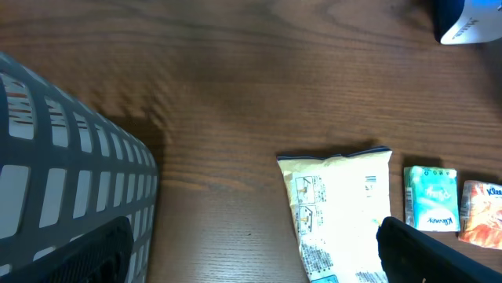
**To centre the small pack near (481,195) in the shot, which way should the camera pan, left or right?**
right

**If a spotlight crossed the photo starting at the right edge, would it light the teal packet near (431,207) after or before lighting the centre?**
before

